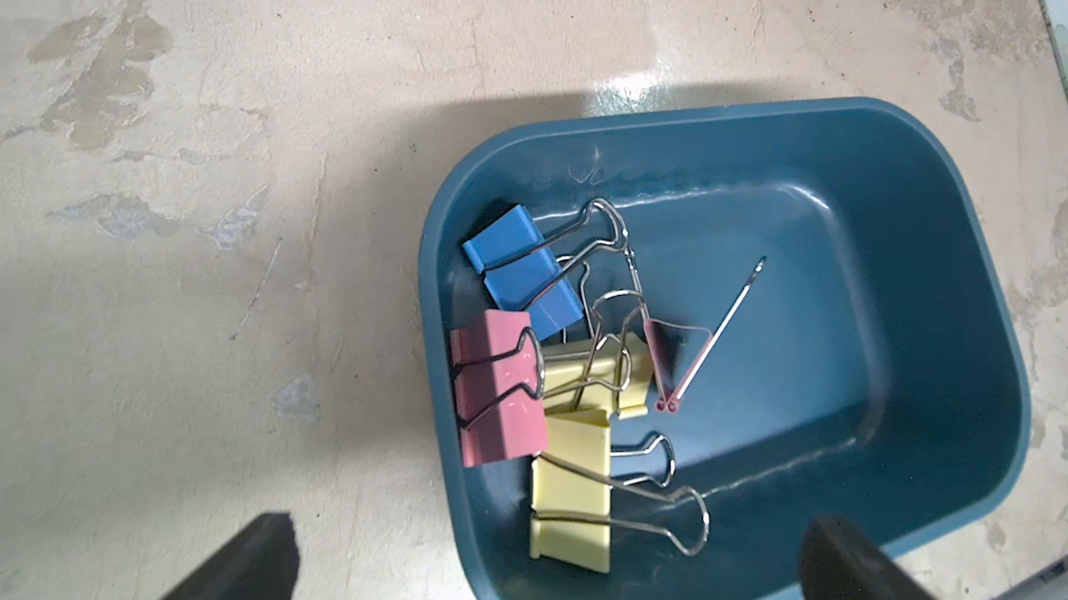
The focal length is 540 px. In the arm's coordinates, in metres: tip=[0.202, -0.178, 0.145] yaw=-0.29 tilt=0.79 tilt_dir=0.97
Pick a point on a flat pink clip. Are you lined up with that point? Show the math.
Flat pink clip: at (499, 389)
Where the gripper would land if lowered vertically: (471, 470)
Error right in the image ≈ 0.008 m
Error up in the image ≈ 0.025 m
Image right, in the arm's axes = (cos(yaw), sin(yaw)) = (cos(-0.29), sin(-0.29)) = (0.958, -0.286)
Image up, in the arm's axes = (-sin(yaw), cos(yaw)) = (0.286, 0.958)
Move = error right * image right + error up * image up = 0.008 * (0.958, -0.286) + 0.025 * (0.286, 0.958) = (0.015, 0.022) m
New position = tip + move = (0.202, -0.178) + (0.015, 0.022) = (0.217, -0.156) m
Distance to move = sqrt(0.015^2 + 0.022^2) = 0.027 m
Lined up (within 0.02 m)? 0.027 >= 0.02, so no
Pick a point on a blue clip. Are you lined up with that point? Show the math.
Blue clip: at (523, 269)
Where the gripper would land if lowered vertically: (471, 470)
Error right in the image ≈ 0.019 m
Error up in the image ≈ 0.069 m
Image right, in the arm's axes = (cos(yaw), sin(yaw)) = (cos(-0.29), sin(-0.29)) = (0.958, -0.286)
Image up, in the arm's axes = (-sin(yaw), cos(yaw)) = (0.286, 0.958)
Move = error right * image right + error up * image up = 0.019 * (0.958, -0.286) + 0.069 * (0.286, 0.958) = (0.038, 0.061) m
New position = tip + move = (0.202, -0.178) + (0.038, 0.061) = (0.240, -0.117) m
Distance to move = sqrt(0.038^2 + 0.061^2) = 0.072 m
Lined up (within 0.02 m)? 0.072 >= 0.02, so no
